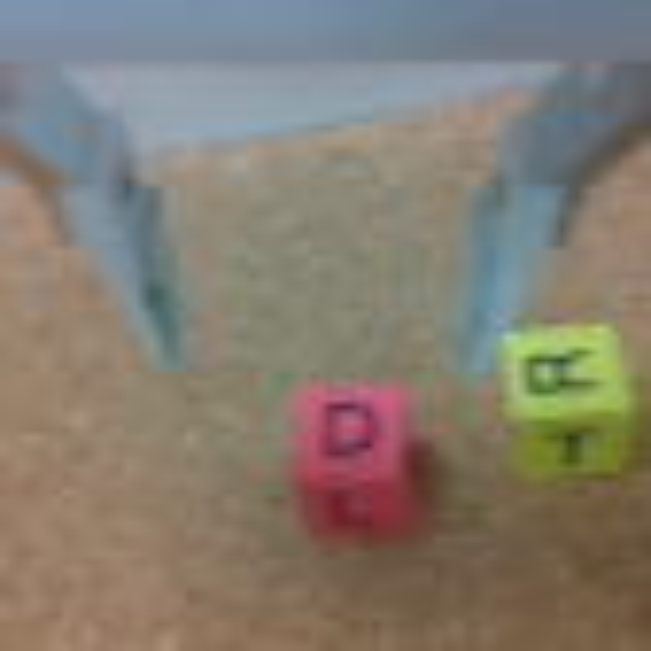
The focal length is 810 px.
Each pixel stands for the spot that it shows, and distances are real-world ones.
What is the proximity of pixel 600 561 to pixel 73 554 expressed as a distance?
6.66 inches

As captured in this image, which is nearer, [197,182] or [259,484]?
[259,484]

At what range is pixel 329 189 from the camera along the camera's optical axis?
1.242 feet

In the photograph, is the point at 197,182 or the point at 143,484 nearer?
the point at 143,484

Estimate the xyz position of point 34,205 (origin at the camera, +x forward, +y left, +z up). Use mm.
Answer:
(401, 146, 59)

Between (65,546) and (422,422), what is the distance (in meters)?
0.13

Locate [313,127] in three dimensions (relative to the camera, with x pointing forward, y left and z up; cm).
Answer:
(40.9, 1.0, 10.0)

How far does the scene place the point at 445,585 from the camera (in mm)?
249

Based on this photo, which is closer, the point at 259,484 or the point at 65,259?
the point at 259,484

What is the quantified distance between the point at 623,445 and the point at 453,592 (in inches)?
2.72

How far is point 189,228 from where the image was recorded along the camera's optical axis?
37.5 centimetres

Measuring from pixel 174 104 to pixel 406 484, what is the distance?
26.9cm

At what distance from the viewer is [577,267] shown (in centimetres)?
32.4

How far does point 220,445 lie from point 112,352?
0.07m

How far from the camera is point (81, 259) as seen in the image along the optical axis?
372mm

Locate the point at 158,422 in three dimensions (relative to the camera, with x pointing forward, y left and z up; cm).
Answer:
(30.5, 6.5, -3.6)

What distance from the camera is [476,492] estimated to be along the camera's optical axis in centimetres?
26.8

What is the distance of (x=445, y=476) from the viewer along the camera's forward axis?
0.27m

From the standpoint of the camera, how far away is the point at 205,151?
1.346 ft

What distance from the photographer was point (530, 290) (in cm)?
32.0

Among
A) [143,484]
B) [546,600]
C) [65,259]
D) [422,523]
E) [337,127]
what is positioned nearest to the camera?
[546,600]

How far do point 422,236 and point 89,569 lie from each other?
18.6cm

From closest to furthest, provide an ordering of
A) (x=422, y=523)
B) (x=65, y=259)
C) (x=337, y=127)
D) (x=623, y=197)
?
(x=422, y=523) < (x=623, y=197) < (x=65, y=259) < (x=337, y=127)
